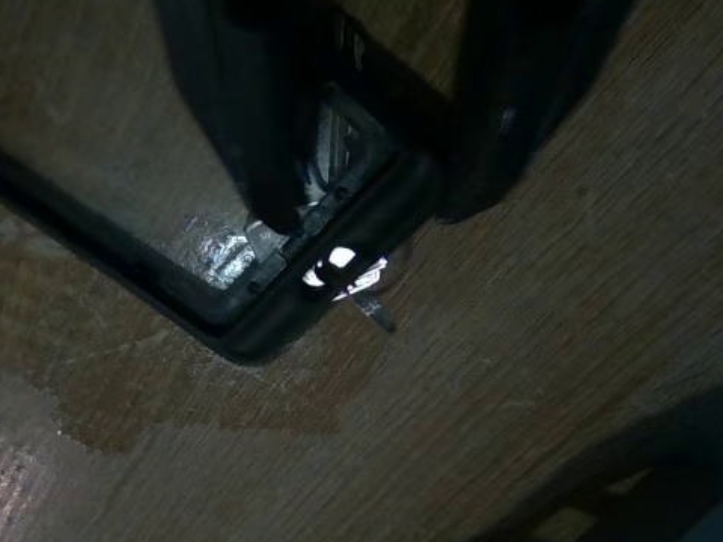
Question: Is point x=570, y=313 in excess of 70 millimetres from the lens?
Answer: yes

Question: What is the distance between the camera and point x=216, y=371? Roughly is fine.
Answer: It's 142 millimetres away.

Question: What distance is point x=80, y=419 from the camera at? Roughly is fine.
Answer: Close to 149 millimetres.

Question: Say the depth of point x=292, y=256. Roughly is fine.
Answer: About 122 millimetres from the camera.

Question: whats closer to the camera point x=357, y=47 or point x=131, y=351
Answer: Point x=357, y=47 is nearer.

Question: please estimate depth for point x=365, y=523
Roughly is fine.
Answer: 172 millimetres.

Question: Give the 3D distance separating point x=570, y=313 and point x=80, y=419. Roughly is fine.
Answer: Roughly 124 millimetres.

